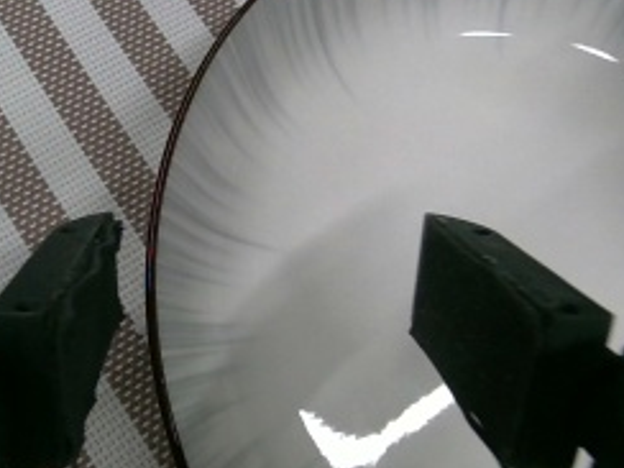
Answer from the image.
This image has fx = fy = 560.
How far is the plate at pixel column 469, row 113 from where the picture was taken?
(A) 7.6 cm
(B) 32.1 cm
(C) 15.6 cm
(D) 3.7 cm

C

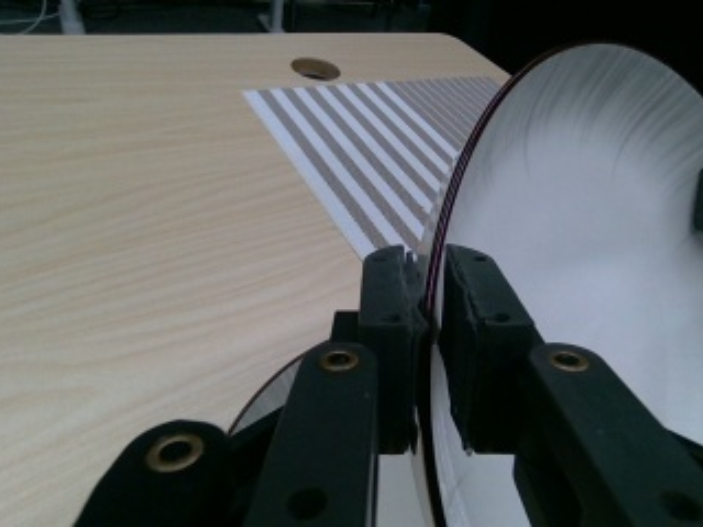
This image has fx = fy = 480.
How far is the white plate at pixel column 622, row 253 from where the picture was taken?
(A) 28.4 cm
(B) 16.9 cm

B

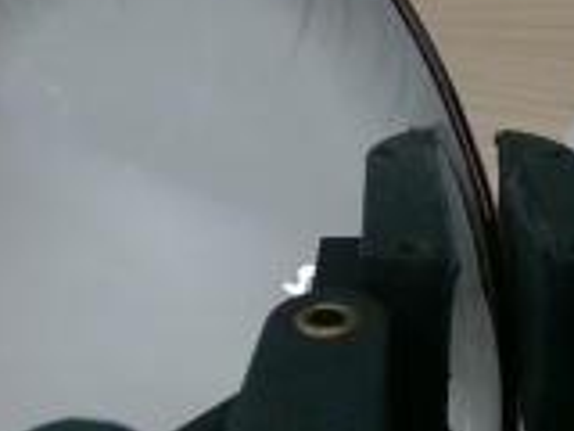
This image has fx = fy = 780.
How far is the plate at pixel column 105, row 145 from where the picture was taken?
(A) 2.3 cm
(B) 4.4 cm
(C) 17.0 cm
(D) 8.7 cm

C

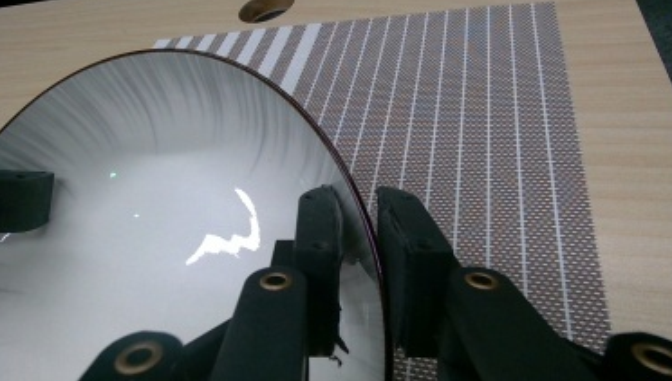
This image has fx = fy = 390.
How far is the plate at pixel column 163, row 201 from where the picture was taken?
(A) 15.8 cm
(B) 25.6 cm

A

